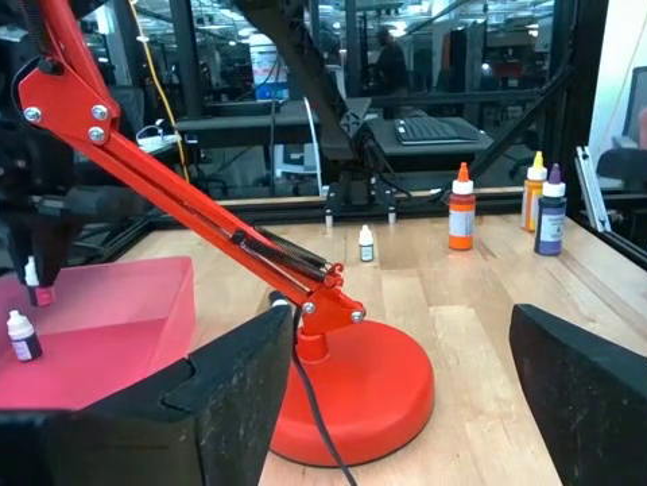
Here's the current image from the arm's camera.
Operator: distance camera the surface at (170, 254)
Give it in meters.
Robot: 0.674
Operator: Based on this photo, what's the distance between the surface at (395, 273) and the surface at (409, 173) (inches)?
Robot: 23.3
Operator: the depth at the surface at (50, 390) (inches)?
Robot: 15.3
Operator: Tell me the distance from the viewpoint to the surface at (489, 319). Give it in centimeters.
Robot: 43.4
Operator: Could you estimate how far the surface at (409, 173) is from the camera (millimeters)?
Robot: 1095
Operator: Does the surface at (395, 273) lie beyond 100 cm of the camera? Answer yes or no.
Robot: no
